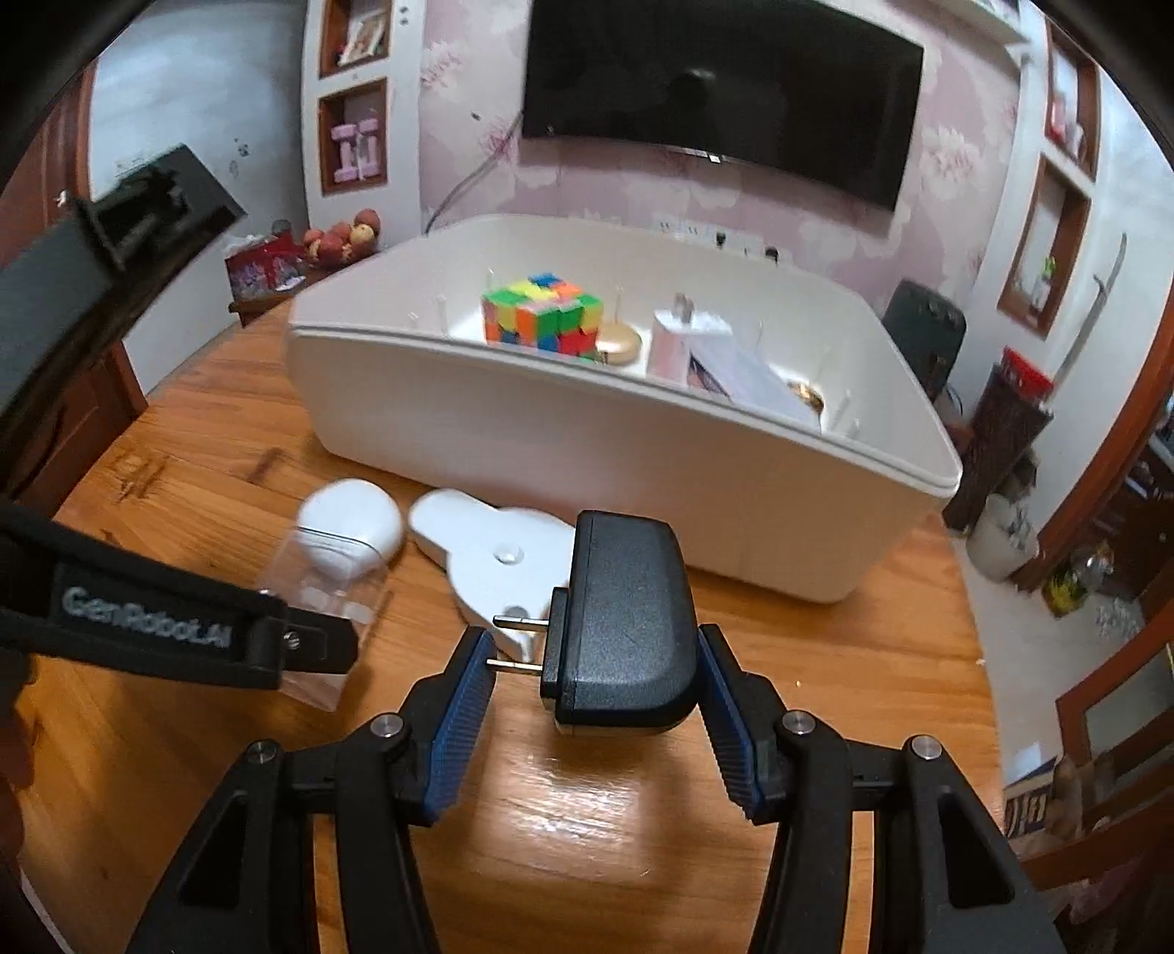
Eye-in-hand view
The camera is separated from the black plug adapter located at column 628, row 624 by 11.0 cm.
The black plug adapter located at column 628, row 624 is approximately 3.4 cm in width.
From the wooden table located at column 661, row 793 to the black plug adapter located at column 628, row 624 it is 7.1 cm.
